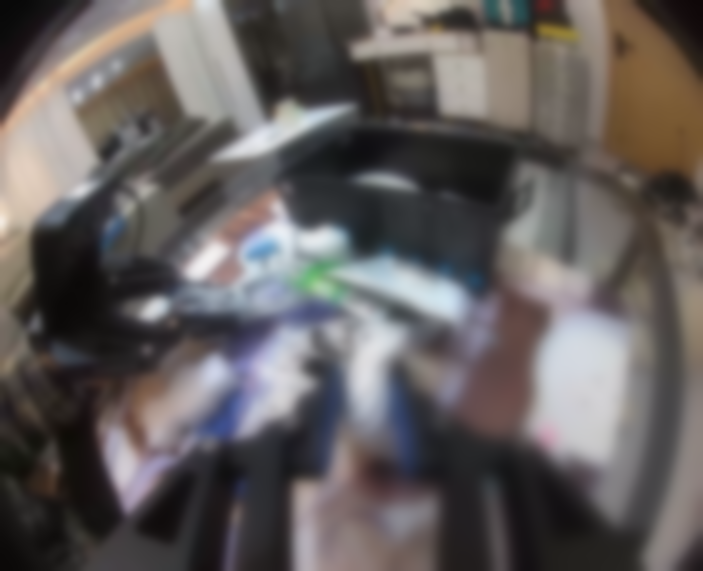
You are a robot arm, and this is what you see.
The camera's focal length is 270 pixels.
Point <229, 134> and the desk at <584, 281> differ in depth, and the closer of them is the desk at <584, 281>.
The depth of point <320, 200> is 0.183 m.
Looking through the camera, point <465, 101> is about 1.269 m away.
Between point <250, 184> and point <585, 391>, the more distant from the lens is point <250, 184>.
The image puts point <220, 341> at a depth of 0.194 m.
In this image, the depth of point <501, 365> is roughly 0.142 m.
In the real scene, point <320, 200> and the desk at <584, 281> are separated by 0.215 m, point to point.
